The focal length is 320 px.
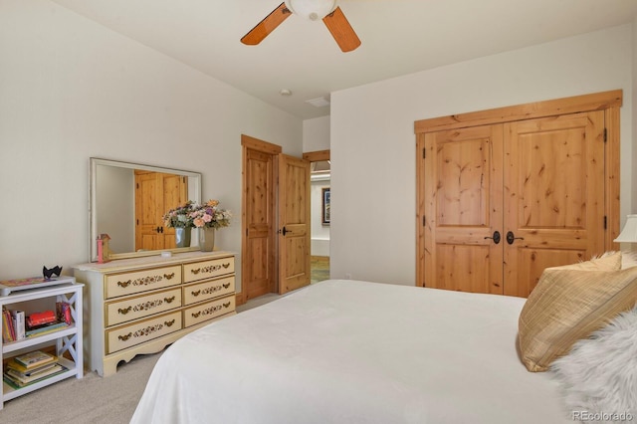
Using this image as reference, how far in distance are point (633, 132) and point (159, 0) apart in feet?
13.2

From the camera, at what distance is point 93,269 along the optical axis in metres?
2.29

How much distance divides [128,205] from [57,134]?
0.76 meters

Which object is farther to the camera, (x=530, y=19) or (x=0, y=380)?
(x=530, y=19)

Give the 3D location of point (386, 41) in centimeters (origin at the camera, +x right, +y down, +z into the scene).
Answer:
(65, -162, 299)

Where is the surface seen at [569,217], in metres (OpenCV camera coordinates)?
(2.36, 0.05, 2.96)

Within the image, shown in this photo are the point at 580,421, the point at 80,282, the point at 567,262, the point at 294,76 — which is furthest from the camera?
the point at 294,76

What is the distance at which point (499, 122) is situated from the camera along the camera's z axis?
3.24m

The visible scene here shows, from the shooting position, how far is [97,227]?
8.70 ft

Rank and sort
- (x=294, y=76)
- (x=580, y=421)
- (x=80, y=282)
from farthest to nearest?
(x=294, y=76) > (x=80, y=282) > (x=580, y=421)

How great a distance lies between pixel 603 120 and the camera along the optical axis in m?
2.83

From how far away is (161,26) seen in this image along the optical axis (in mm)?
2730

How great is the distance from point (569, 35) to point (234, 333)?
12.4ft

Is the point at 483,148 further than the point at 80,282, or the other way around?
the point at 483,148

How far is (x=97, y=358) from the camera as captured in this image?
2295 millimetres

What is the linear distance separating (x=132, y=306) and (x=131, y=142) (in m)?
1.50

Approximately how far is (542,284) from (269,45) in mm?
2934

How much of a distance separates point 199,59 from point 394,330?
10.8 feet

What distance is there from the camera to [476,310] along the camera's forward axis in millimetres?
1626

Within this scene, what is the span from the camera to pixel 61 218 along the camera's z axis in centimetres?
247

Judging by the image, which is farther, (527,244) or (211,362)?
(527,244)

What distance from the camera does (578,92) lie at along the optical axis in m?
2.92

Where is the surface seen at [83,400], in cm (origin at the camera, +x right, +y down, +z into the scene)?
(-147, 118, 198)
